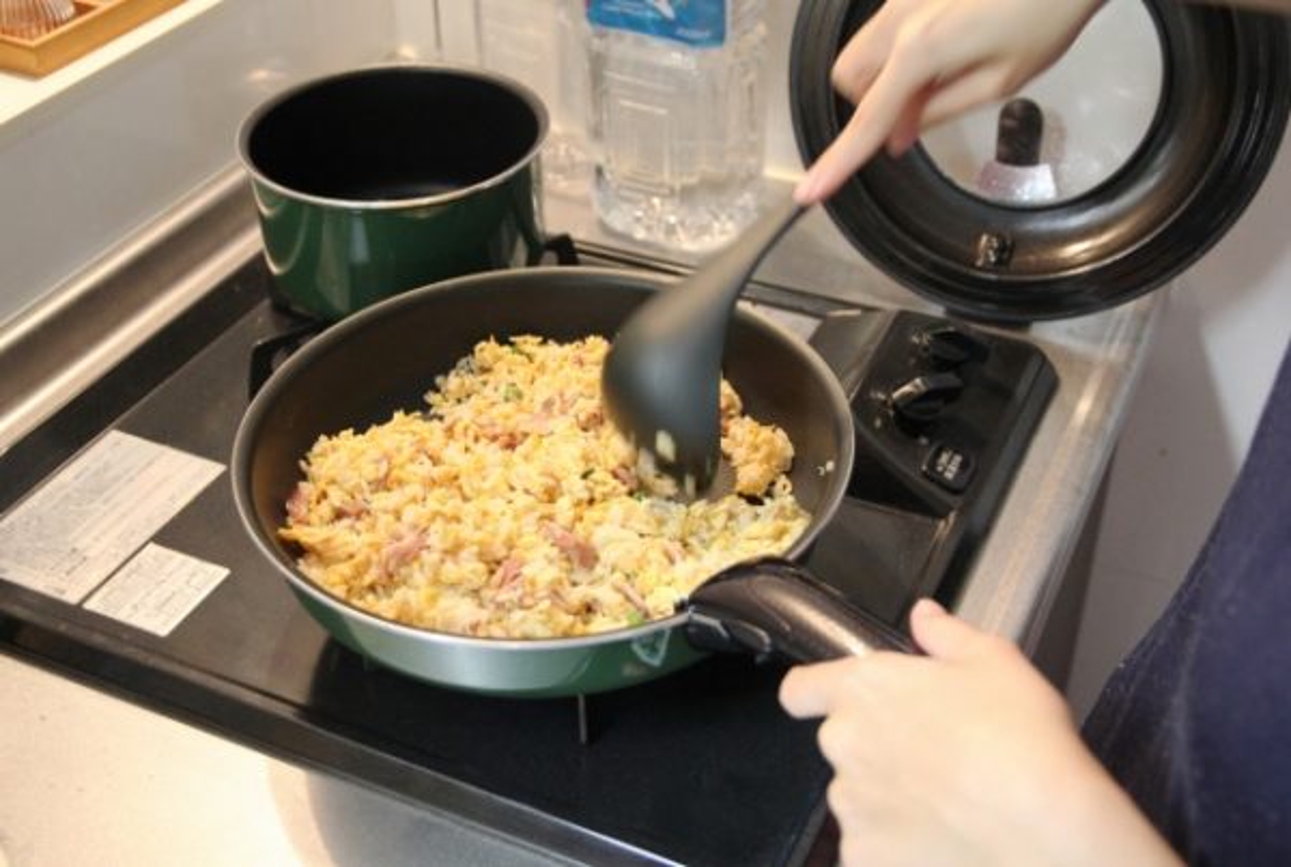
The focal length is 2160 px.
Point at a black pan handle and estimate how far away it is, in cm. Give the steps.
Position in the image: (784, 616)
Edge pixels: (687, 601), (913, 644)
Span in the image = √((913 − 687)² + (644 − 601)²) = 230 px
Actual span ≈ 8.4 cm
Depth = focal length × actual span ÷ span in the image = 2160 × 8.4 ÷ 230 = 78.9 cm
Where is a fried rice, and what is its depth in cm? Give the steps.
Position in the image: (526, 504)
Edge pixels: (289, 508), (792, 500)
Span in the image = √((792 − 289)² + (508 − 500)²) = 503 px
Actual span ≈ 22.0 cm
Depth = focal length × actual span ÷ span in the image = 2160 × 22.0 ÷ 503 = 94.5 cm
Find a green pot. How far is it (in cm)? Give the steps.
Position in the image: (394, 181)
Edge pixels: (259, 211), (538, 149)
Span in the image = √((538 − 259)² + (211 − 149)²) = 286 px
Actual span ≈ 14.4 cm
Depth = focal length × actual span ÷ span in the image = 2160 × 14.4 ÷ 286 = 108.8 cm
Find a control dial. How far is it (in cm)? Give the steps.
Position in the image: (949, 345)
Edge pixels: (913, 338), (988, 353)
Span in the image = √((988 − 913)² + (353 − 338)²) = 76 px
Actual span ≈ 3.7 cm
Depth = focal length × actual span ÷ span in the image = 2160 × 3.7 ÷ 76 = 105.2 cm
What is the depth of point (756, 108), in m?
1.173
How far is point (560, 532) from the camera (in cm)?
92.5
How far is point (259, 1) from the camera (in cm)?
116.9
